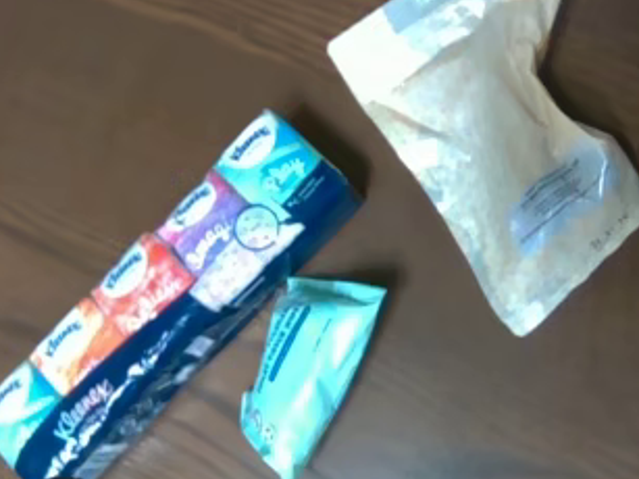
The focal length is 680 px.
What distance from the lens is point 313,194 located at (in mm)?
406

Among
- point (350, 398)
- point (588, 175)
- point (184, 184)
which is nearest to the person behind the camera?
point (588, 175)

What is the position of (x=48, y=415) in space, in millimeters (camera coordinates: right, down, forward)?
(-161, 106, 413)

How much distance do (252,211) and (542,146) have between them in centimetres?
17.2

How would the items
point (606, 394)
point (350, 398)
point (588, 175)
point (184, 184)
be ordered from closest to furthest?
point (588, 175)
point (606, 394)
point (350, 398)
point (184, 184)

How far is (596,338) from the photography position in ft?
1.306

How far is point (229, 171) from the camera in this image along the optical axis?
1.373 feet

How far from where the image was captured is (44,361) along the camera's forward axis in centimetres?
42.1

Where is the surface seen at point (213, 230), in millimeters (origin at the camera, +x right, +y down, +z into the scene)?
(-62, -5, 410)

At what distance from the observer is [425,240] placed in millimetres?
438

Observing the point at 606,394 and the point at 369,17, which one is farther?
the point at 369,17

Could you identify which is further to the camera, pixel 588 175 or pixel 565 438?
pixel 565 438

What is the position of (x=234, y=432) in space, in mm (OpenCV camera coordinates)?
(-55, 126, 441)

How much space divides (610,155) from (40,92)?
41.6cm

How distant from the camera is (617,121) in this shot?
1.395 feet

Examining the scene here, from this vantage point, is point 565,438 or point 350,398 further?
point 350,398

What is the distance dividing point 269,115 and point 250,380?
0.559 feet

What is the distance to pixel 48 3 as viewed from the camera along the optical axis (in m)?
0.556

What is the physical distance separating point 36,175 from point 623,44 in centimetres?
42.6

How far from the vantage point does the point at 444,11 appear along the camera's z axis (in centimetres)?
43.8

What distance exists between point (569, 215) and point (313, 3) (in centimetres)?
24.7

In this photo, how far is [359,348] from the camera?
0.392 meters

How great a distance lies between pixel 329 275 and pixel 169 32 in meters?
0.226
